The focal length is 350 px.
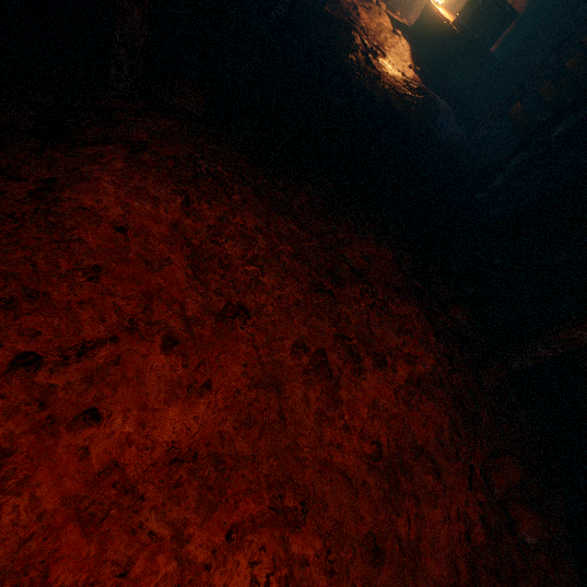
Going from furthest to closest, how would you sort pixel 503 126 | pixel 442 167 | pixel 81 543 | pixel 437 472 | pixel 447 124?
pixel 503 126, pixel 447 124, pixel 442 167, pixel 437 472, pixel 81 543

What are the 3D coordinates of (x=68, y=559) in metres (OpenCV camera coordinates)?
(-0.88, 1.04, 1.32)

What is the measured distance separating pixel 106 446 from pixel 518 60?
12.1 meters

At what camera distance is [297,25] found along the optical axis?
5.99m

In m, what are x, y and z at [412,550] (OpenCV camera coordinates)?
(0.75, 1.62, 2.12)

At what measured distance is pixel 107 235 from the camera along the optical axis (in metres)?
2.18

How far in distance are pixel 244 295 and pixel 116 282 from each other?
794 millimetres

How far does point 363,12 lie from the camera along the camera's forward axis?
30.0 ft

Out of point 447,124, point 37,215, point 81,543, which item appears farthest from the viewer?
point 447,124

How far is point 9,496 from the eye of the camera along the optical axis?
1334mm

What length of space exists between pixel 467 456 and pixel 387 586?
1132mm

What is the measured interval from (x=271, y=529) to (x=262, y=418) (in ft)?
1.92

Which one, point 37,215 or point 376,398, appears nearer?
point 37,215

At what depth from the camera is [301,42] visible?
17.8 feet

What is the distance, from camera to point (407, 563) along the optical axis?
2057 mm

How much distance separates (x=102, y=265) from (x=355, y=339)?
5.91 ft

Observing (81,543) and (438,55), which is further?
(438,55)

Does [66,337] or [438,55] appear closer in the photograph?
[66,337]

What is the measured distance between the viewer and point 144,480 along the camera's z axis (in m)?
1.63

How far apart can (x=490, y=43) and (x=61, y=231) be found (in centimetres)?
1158

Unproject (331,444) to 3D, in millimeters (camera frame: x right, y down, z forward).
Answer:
(251, 989, 2236)

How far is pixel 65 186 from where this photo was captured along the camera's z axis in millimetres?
2241

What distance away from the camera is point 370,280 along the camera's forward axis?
3085 millimetres
